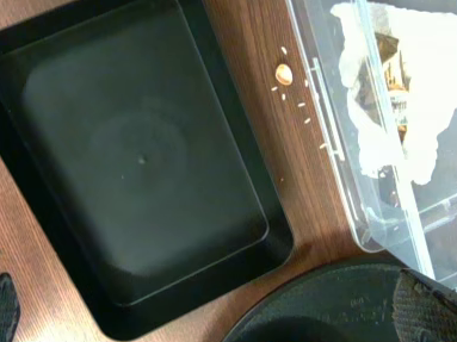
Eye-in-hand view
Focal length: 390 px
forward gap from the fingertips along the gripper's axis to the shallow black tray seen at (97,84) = 251 mm.
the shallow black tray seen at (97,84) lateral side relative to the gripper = Left.
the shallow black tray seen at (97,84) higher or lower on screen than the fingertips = Higher.
